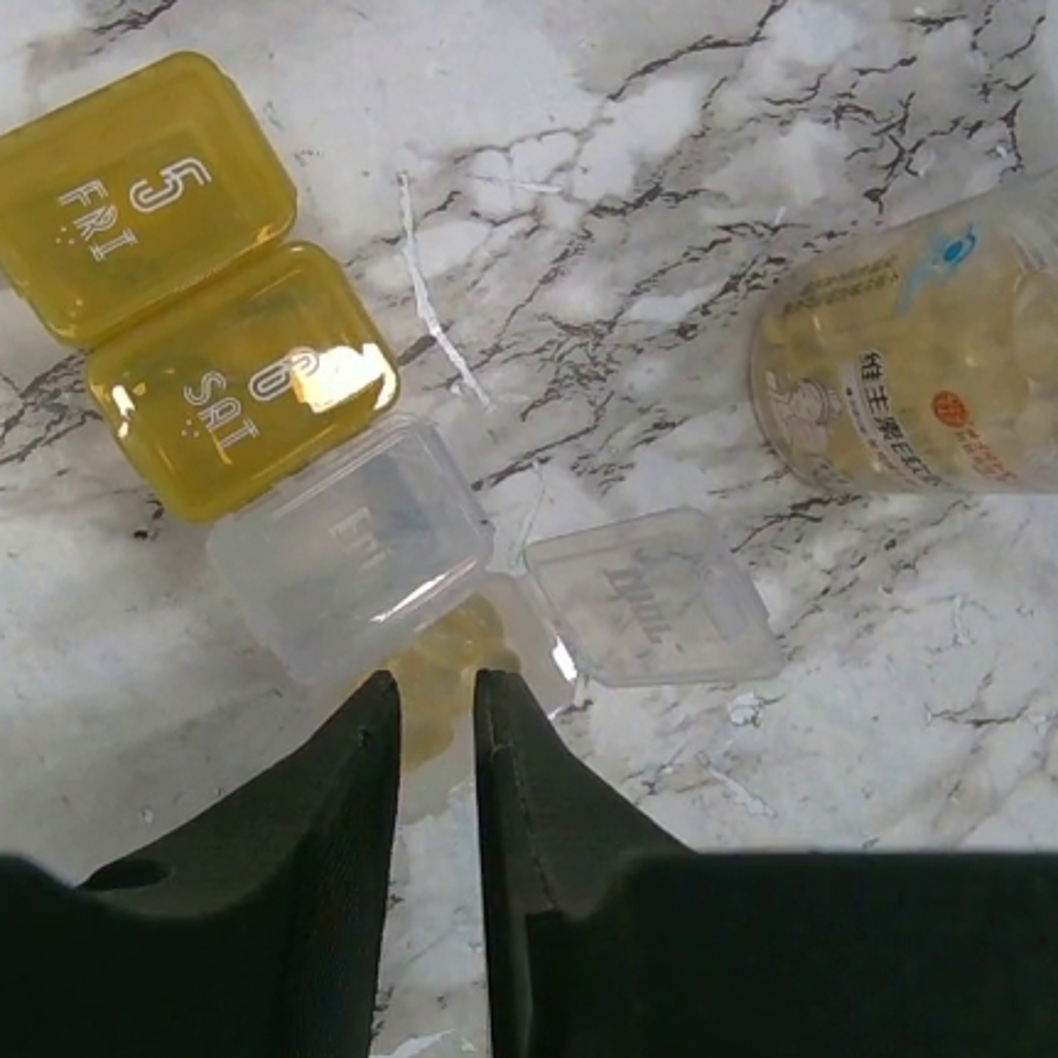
| true length of the yellow box at (146, 185) | 4.1 centimeters |
| dist the yellow box at (146, 185) to the jar at (1051, 332) | 12.7 centimeters |
| the yellow box at (146, 185) span across | 2.8 centimeters |
